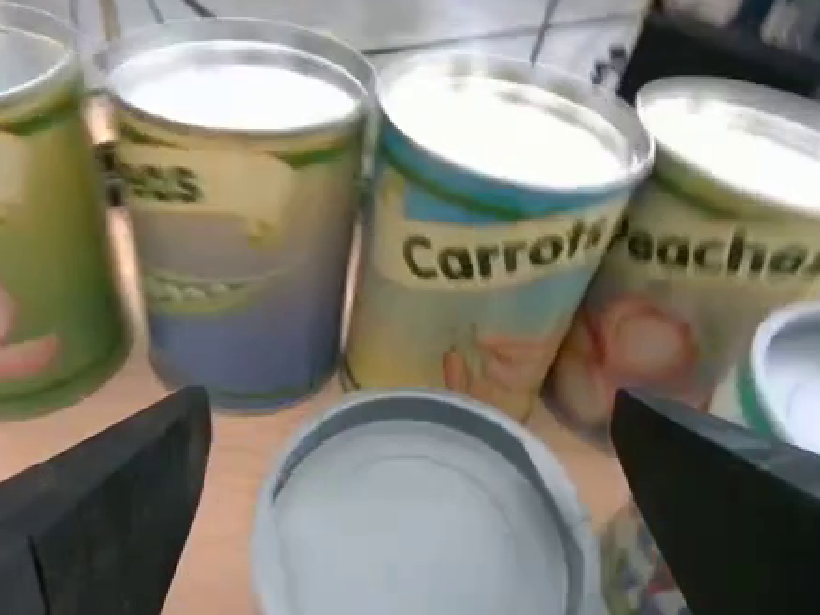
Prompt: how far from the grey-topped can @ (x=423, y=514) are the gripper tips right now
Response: 2cm

